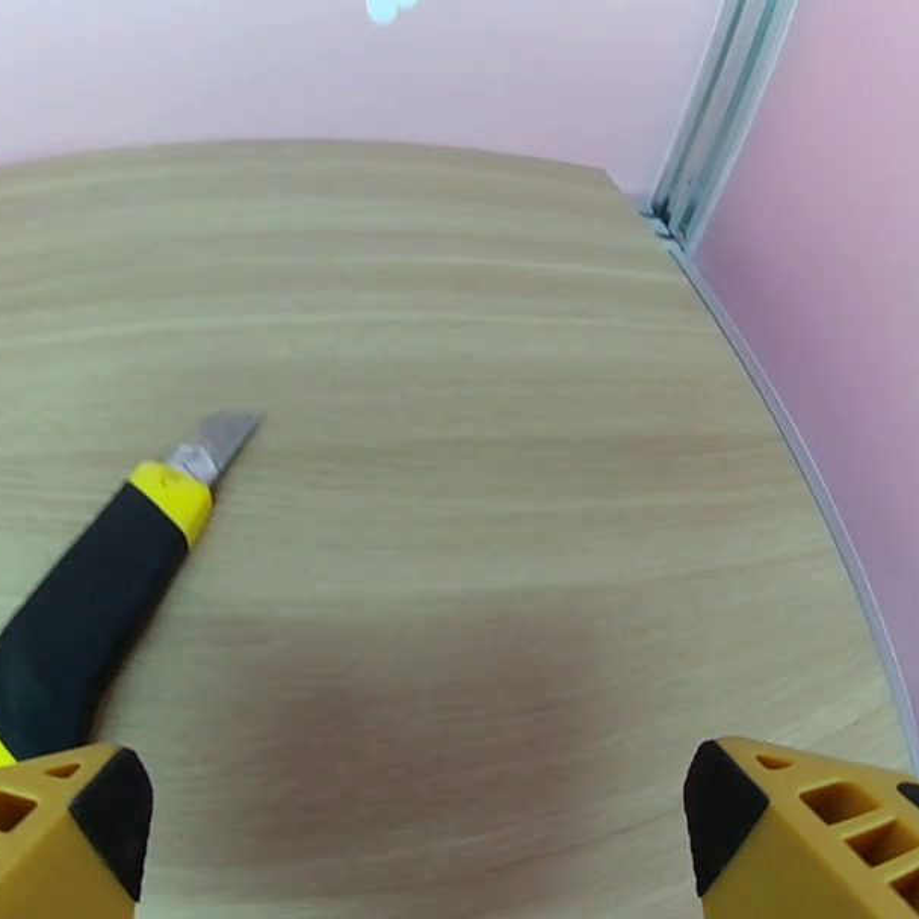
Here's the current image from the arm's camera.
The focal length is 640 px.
* **left or right from the fingertips to the yellow-and-black utility knife at (46,674):** Left.
* **fingers to the yellow-and-black utility knife at (46,674) forward along the gripper's axis:** 5.1 cm.
